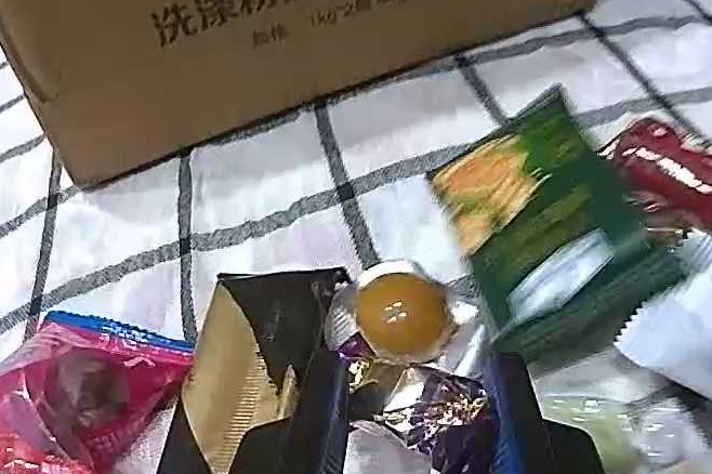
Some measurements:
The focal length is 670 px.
Q: Because of the green cracker pack, which side of the frame is the risky lane, left or right?
A: Right
Q: Swinging the camera left or right would put the green cracker pack farther from the centre of view. Which is it?
A: Left
